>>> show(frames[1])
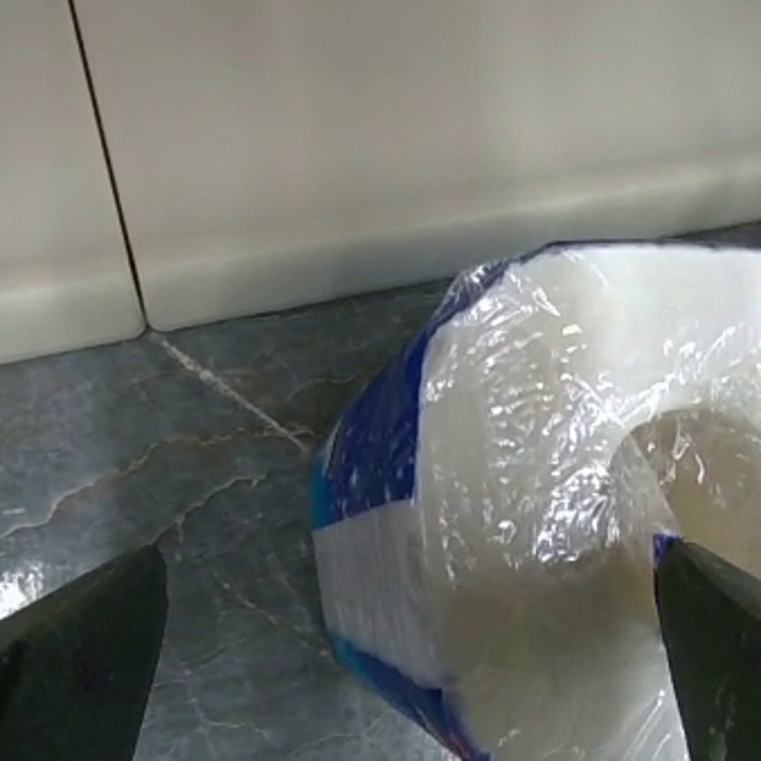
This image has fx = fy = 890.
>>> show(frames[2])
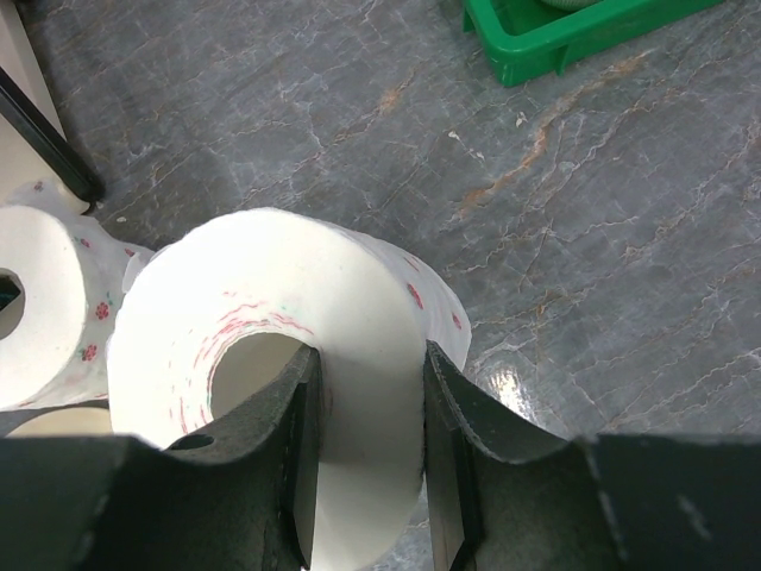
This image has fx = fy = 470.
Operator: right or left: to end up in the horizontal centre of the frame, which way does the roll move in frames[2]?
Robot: right
